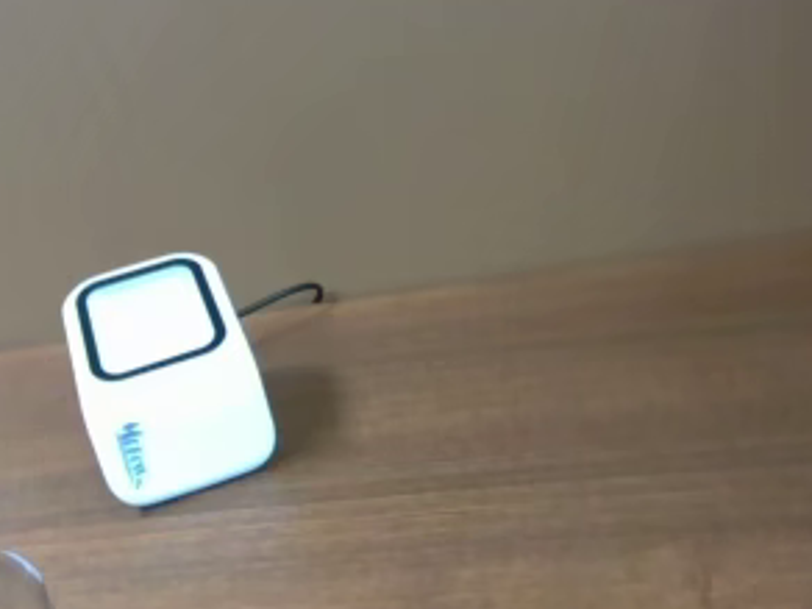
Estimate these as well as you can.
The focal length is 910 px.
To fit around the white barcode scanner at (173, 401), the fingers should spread 8.7 centimetres.
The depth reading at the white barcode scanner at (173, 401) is 44.7 centimetres.
